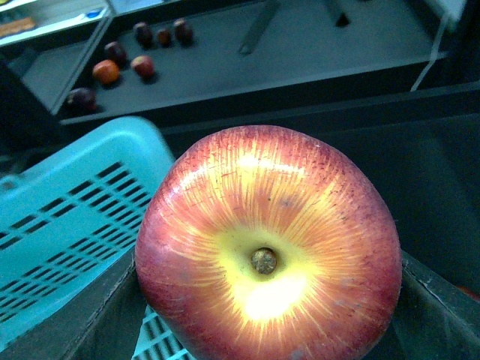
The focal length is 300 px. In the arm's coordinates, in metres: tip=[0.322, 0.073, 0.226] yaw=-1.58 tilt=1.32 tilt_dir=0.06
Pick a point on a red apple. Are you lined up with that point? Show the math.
Red apple: pixel (266, 248)
Going straight down, the gripper lands at: (263, 250)
Offset right in the picture ≈ 0.005 m
Offset up in the picture ≈ -0.013 m
Picture right, in the arm's axes = (cos(yaw), sin(yaw)) = (cos(-1.58), sin(-1.58)) = (-0.009, -1.000)
Picture up, in the arm's axes = (-sin(yaw), cos(yaw)) = (1.000, -0.009)
Move = offset right × picture right + offset up × picture up = 0.005 × (-0.009, -1.000) + (-0.013) × (1.000, -0.009) = (-0.013, -0.005) m
New position = tip + move = (0.322, 0.073) + (-0.013, -0.005) = (0.309, 0.068) m
Distance to move = √((-0.013)² + (-0.005)²) = 0.014 m
Lined up (within 0.02 m)? 0.014 < 0.02, so yes
